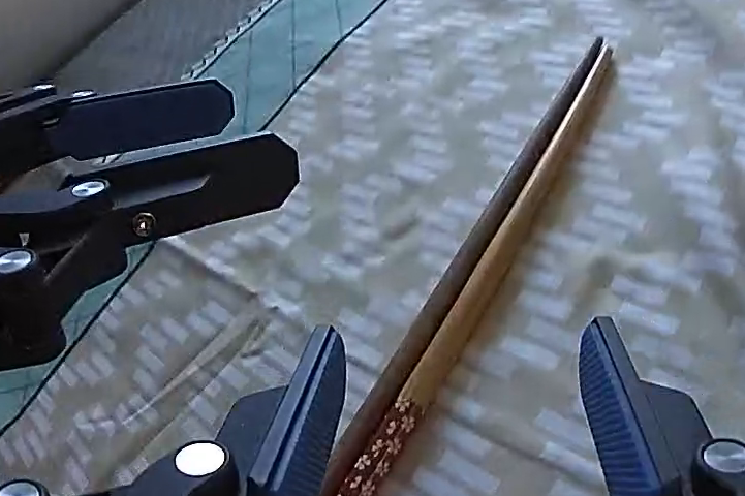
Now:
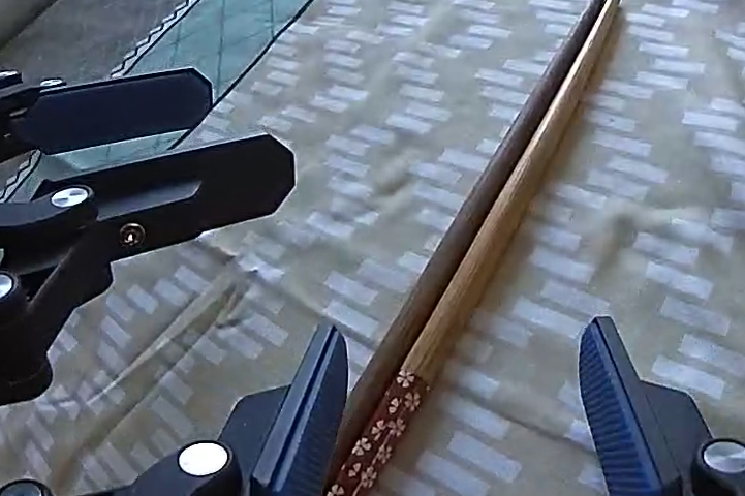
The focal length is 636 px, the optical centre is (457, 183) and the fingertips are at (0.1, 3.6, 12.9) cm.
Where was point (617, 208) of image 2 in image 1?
[598, 252]
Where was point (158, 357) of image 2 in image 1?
[188, 382]
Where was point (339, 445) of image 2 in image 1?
[340, 457]
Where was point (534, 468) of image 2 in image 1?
[511, 483]
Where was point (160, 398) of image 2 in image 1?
[189, 419]
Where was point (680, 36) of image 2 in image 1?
[666, 87]
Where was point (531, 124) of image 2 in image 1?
[525, 171]
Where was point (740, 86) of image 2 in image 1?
[719, 134]
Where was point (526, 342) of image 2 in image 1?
[510, 373]
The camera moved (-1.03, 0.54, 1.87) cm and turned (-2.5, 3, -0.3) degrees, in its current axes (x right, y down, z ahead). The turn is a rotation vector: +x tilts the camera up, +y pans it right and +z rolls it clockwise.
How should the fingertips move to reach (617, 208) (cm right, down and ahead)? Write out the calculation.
Same point in image 1: (598, 252)
Lens distortion: small
Corrected for the turn = (598, 252) rotated by (2.5, -3, 0.3) degrees = (563, 224)
Disparity in x = 563 - 617 = -54 px
Pixels from centre = 563 - 457 = 106 px
Depth = (focal length * move right - pixels from centre * move ahead) / disparity = (636 * (-1.03) - 106 * 1.87) / (-54) = (-655.08 - 198.22) / (-54) = -853.3 / (-54) = 15.8 cm
Right of the camera = (x - centre x) * depth / focal length = (617 - 457) * 15.8 / 636 = 4.0 cm
Down from the camera = (y - centre y) * depth / focal length = (208 - 183) * 15.8 / 636 = 0.6 cm
Offset = (right, down, depth) - fingertips = (4.0, 0.6, 15.8) - (0.1, 3.6, 12.9) = (3.9, -3.0, 2.9) cm
Is that point where the fingertips would close? no
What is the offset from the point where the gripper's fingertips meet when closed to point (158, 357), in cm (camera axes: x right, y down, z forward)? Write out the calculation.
Same point in image 1: (188, 382)
Lens distortion: too large to triangulate
Depth by eye ≈ 16.0 cm
Right of the camera ≈ -8.4 cm
Down from the camera ≈ 4.9 cm
Offset = (right, down, depth) - fingertips = (-8.4, 4.9, 16.0) - (0.1, 3.6, 12.9) = (-8.5, 1.3, 3.1) cm
Is that point where the fingertips would close? no
